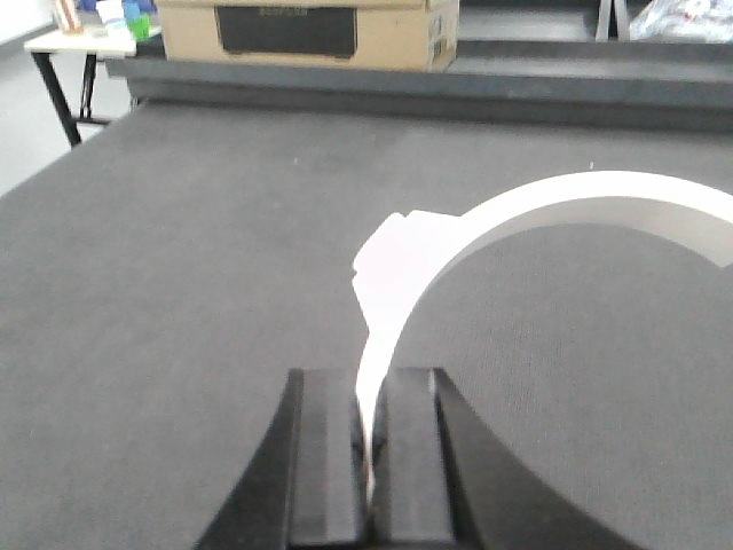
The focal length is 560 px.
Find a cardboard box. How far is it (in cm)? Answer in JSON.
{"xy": [401, 34], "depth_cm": 87.3}
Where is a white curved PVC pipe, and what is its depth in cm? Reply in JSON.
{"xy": [414, 246], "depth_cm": 12.5}
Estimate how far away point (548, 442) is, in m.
0.425
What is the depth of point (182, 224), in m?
0.706
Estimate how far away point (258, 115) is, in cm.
97.1
